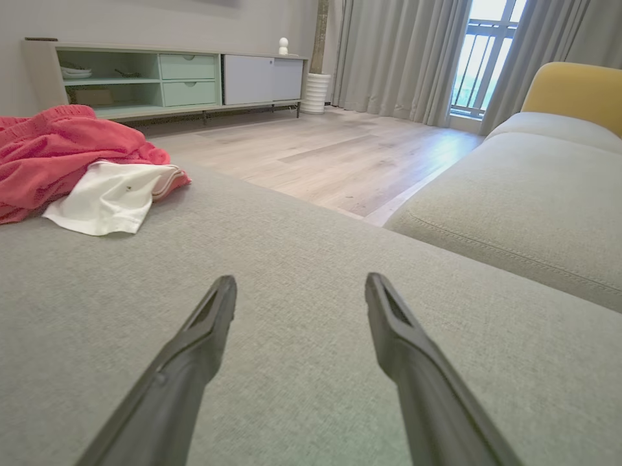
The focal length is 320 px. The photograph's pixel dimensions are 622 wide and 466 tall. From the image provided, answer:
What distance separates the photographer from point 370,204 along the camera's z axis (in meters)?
1.439

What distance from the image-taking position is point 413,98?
137.63 inches

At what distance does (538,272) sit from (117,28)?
97.25 inches

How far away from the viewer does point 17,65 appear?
1.595 meters

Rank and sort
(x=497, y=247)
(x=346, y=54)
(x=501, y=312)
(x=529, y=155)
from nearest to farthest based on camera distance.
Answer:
1. (x=501, y=312)
2. (x=497, y=247)
3. (x=529, y=155)
4. (x=346, y=54)

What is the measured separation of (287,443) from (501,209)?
1.669 feet

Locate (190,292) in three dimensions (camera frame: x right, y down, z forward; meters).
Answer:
(-0.088, 0.043, 0.225)

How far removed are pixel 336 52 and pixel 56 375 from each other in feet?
13.787

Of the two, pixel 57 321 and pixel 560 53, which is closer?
pixel 57 321

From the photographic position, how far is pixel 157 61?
185.7cm

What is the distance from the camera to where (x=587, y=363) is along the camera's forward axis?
8.19 inches

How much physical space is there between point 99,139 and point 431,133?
10.201ft

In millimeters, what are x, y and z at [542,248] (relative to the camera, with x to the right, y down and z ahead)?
(321, 21, 450)

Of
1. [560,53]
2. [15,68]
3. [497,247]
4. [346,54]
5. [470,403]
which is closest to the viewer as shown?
[470,403]

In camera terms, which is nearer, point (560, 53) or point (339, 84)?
point (560, 53)

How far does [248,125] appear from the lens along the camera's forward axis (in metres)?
2.596

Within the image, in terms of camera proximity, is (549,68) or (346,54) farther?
(346,54)

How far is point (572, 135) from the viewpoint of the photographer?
4.470 feet

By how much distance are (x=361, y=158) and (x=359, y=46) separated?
2.197 metres

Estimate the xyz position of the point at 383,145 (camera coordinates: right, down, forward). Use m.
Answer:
(0.529, -0.639, 2.437)

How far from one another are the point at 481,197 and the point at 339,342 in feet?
1.539

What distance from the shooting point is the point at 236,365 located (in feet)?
0.573

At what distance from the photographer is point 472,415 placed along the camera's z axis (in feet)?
0.202
